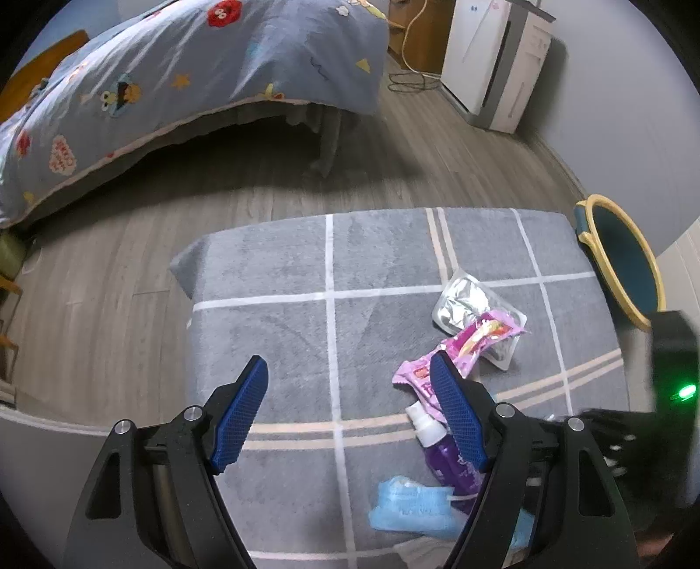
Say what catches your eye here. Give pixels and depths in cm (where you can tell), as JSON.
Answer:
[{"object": "pink wrapper", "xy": [473, 339], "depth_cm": 20.8}, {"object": "purple bottle", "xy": [444, 455], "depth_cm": 17.0}, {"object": "yellow-rimmed bin", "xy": [621, 267]}, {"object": "blue mask", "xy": [411, 510], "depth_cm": 14.3}, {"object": "silver pouch", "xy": [464, 302], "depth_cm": 24.8}, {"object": "grey rug", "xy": [271, 280], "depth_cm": 25.6}]

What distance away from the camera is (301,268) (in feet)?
0.86

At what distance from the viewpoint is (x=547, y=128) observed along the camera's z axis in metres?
0.69

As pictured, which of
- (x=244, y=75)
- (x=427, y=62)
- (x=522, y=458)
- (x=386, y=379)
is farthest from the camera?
(x=427, y=62)

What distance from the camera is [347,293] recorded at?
0.25 metres

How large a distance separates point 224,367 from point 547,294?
0.36m

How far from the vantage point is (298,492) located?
0.17 metres

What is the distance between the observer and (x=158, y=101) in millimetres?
392

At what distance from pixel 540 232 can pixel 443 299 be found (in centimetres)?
19.7

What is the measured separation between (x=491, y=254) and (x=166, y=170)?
934mm

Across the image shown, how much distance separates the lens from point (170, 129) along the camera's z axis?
47.6 cm

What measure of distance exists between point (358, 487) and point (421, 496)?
0.176 feet

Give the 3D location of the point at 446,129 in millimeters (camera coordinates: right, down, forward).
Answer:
(342, -573, 800)

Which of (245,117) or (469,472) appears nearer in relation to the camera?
(469,472)

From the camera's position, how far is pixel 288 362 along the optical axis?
0.734 ft

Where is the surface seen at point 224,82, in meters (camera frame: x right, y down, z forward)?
(-0.270, -0.445, 0.403)

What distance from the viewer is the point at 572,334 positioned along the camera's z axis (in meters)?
0.24

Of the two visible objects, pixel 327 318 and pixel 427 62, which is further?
pixel 427 62
